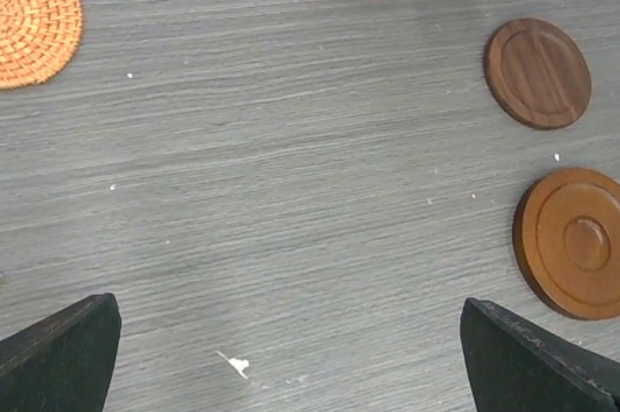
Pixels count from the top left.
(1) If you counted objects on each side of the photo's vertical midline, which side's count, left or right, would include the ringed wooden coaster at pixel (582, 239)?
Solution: right
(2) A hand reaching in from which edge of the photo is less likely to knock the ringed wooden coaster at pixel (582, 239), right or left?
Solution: left
